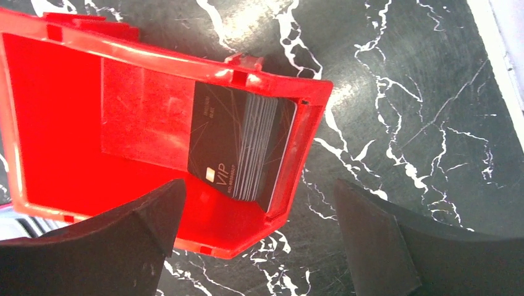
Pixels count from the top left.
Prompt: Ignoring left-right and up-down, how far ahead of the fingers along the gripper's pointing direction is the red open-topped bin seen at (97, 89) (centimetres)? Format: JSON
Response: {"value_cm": 8.9}

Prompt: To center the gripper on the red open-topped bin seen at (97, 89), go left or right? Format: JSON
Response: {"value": "left"}

